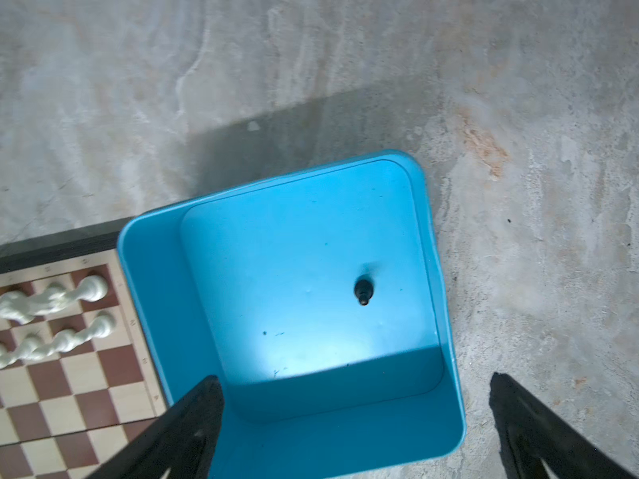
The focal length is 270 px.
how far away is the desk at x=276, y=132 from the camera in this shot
approx. 20.6 cm

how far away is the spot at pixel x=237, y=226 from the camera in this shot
approx. 22.0 cm

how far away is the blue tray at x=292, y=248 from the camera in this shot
approx. 21.6 cm

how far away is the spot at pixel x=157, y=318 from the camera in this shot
approx. 18.7 cm

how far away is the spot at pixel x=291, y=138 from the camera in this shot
approx. 20.5 cm

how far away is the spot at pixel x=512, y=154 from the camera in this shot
approx. 18.1 cm

